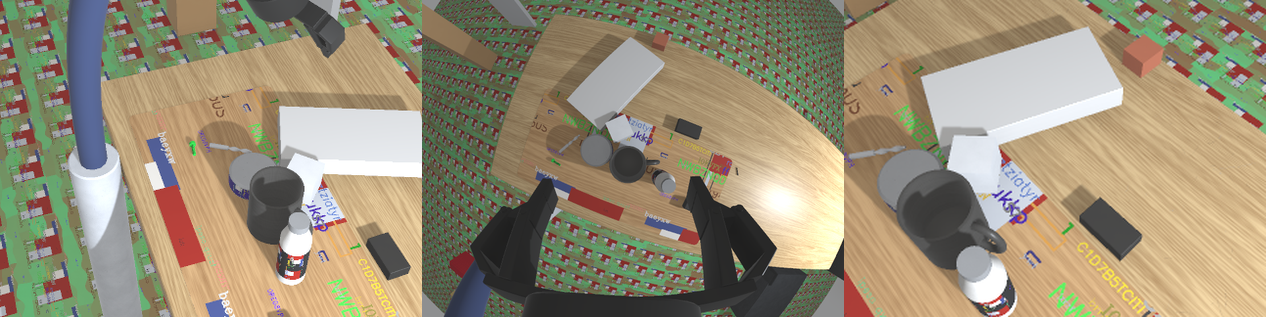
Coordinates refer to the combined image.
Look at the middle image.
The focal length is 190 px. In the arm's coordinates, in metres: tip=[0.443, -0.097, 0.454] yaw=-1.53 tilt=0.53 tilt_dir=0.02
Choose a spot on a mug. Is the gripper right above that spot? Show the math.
Mug: at (629, 164)
Going straight down, the gripper lands at: (628, 160)
Error right in the picture: about 0.003 m
Error up in the picture: about -0.011 m
Picture right, in the arm's axes = (cos(yaw), sin(yaw)) = (cos(-1.53), sin(-1.53)) = (0.041, -0.999)
Picture up, in the arm's axes = (-sin(yaw), cos(yaw)) = (0.999, 0.041)
Move = error right * picture right + error up * picture up = 0.003 * (0.041, -0.999) + (-0.011) * (0.999, 0.041) = (-0.011, -0.003) m
Goal = tip + move = (0.443, -0.097) + (-0.011, -0.003) = (0.432, -0.100) m
Length of the move = sqrt((-0.011)^2 + (-0.003)^2) = 0.011 m
Lined up (within 0.02 m)? 0.011 < 0.02, so yes
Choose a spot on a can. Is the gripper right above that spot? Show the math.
Can: at (596, 150)
Going straight down, the gripper lands at: (628, 160)
Error right in the picture: about -0.082 m
Error up in the picture: about 0.030 m
Picture right, in the arm's axes = (cos(yaw), sin(yaw)) = (cos(-1.53), sin(-1.53)) = (0.041, -0.999)
Picture up, in the arm's axes = (-sin(yaw), cos(yaw)) = (0.999, 0.041)
Move = error right * picture right + error up * picture up = -0.082 * (0.041, -0.999) + 0.030 * (0.999, 0.041) = (0.027, 0.083) m
Goal = tip + move = (0.443, -0.097) + (0.027, 0.083) = (0.470, -0.014) m
Length of the move = sqrt(0.027^2 + 0.083^2) = 0.087 m
Lined up (within 0.02 m)? 0.087 >= 0.02, so no
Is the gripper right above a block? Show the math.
Block: at (619, 129)
Going straight down, the gripper lands at: (628, 160)
Error right in the picture: about -0.020 m
Error up in the picture: about 0.080 m
Picture right, in the arm's axes = (cos(yaw), sin(yaw)) = (cos(-1.53), sin(-1.53)) = (0.041, -0.999)
Picture up, in the arm's axes = (-sin(yaw), cos(yaw)) = (0.999, 0.041)
Move = error right * picture right + error up * picture up = -0.020 * (0.041, -0.999) + 0.080 * (0.999, 0.041) = (0.079, 0.023) m
Goal = tip + move = (0.443, -0.097) + (0.079, 0.023) = (0.522, -0.074) m
Length of the move = sqrt(0.079^2 + 0.023^2) = 0.082 m
Lined up (within 0.02 m)? 0.082 >= 0.02, so no
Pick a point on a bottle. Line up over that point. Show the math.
Bottle: at (663, 181)
Going straight down, the gripper lands at: (628, 160)
Error right in the picture: about 0.075 m
Error up in the picture: about -0.038 m
Picture right, in the arm's axes = (cos(yaw), sin(yaw)) = (cos(-1.53), sin(-1.53)) = (0.041, -0.999)
Picture up, in the arm's axes = (-sin(yaw), cos(yaw)) = (0.999, 0.041)
Move = error right * picture right + error up * picture up = 0.075 * (0.041, -0.999) + (-0.038) * (0.999, 0.041) = (-0.035, -0.076) m
Goal = tip + move = (0.443, -0.097) + (-0.035, -0.076) = (0.408, -0.173) m
Length of the move = sqrt((-0.035)^2 + (-0.076)^2) = 0.084 m
Lined up to begin with (within 0.02 m)? 0.084 >= 0.02, so no
